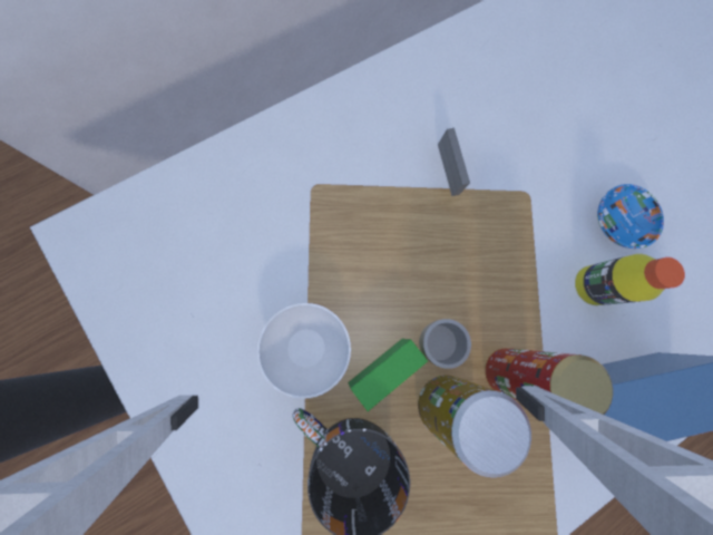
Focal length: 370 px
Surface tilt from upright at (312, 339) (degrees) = 90
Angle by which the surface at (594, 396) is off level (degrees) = 0
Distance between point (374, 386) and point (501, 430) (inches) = 5
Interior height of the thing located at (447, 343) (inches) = 1
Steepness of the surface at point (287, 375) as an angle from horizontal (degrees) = 48
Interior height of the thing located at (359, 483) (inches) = 3
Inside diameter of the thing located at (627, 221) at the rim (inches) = 3
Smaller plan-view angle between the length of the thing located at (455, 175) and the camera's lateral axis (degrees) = 77
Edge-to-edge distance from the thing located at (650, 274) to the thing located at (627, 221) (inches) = 1
